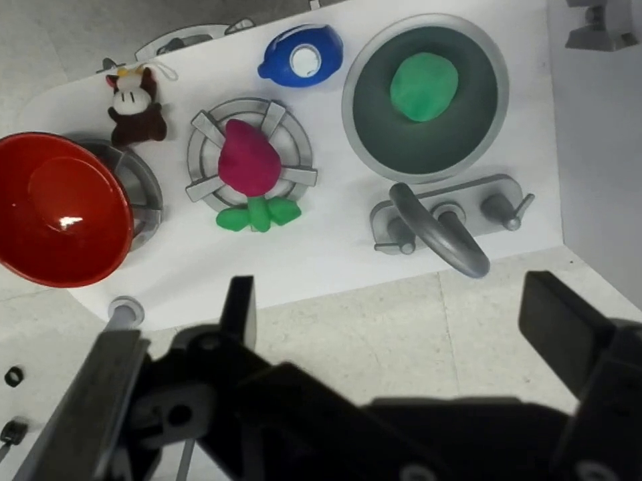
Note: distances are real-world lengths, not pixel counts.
the spot at pixel (228,173) ↔ the spot at pixel (578,328) distance: 15.0 in
the brown-and-white plush toy at (139,127) ↔ the grey burner at (297,175) distance: 6.5 in
the magenta toy vegetable at (248,159) ↔ the red bowl at (42,220) distance: 10.2 in
the basin at (442,144) ↔ the white-capped blue bottle at (283,57) distance: 7.9 in
